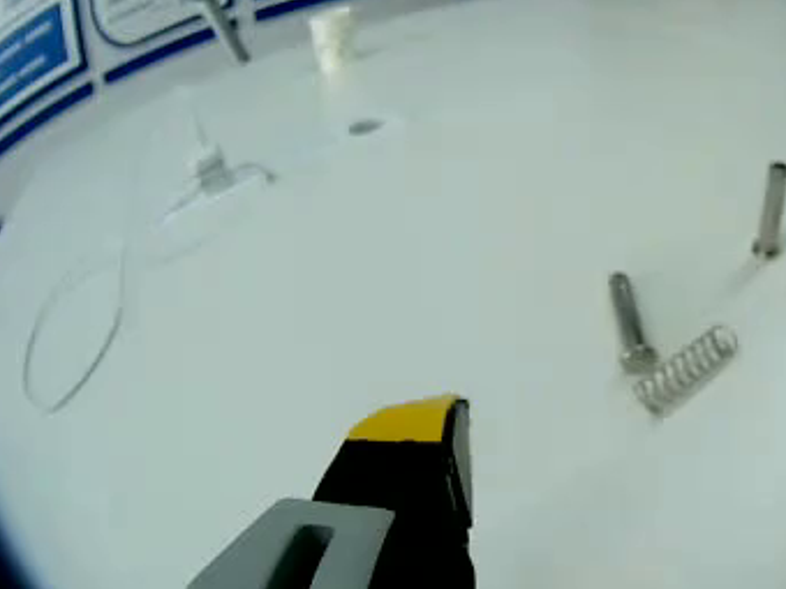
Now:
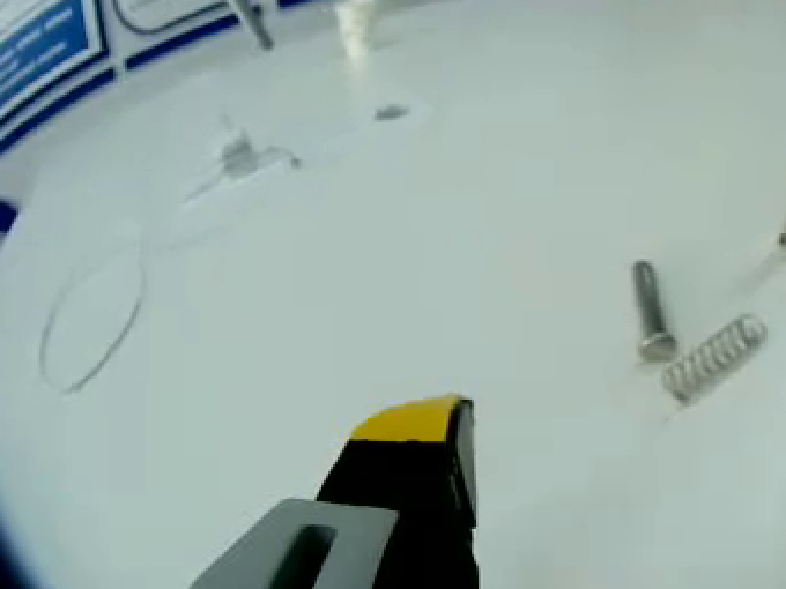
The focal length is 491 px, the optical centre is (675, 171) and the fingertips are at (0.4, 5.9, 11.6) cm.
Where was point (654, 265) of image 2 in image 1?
[630, 277]
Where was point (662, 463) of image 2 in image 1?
[641, 474]
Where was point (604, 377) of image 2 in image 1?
[586, 387]
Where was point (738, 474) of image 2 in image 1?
[717, 484]
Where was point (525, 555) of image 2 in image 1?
[522, 558]
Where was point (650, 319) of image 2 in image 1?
[629, 331]
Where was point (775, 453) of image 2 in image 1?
[754, 463]
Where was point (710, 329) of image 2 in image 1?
[684, 340]
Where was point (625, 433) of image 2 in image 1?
[610, 441]
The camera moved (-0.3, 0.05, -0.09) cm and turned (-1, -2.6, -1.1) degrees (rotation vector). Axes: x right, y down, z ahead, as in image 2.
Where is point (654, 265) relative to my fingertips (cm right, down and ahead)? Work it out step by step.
In image 1: (630, 277)
Lens distortion: small
Without the rotation = (630, 277) rotated by (1, 2.6, 1.1) degrees = (651, 267)
Disparity in x = 651 - 654 = -3 px, too small to triangulate
Depth by eye ~ 26.7 cm
Right of the camera = (x - centre x) * depth / focal length = (654 - 675) * 26.7 / 491 = -1.1 cm
Down from the camera = (y - centre y) * depth / focal length = (265 - 171) * 26.7 / 491 = 5.1 cm
Offset = (right, down, depth) - fingertips = (-1.1, 5.1, 26.7) - (0.4, 5.9, 11.6) = (-1.5, -0.8, 15.1) cm
Between the fingers? no
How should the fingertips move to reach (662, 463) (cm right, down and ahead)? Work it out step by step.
In image 1: (641, 474)
Lens distortion: too large to triangulate
Depth by eye ~ 16.6 cm
Right of the camera ~ -0.5 cm
Down from the camera ~ 11.3 cm
Offset = (right, down, depth) - fingertips = (-0.5, 11.3, 16.6) - (0.4, 5.9, 11.6) = (-0.9, 5.4, 5.0) cm
Between the fingers? no
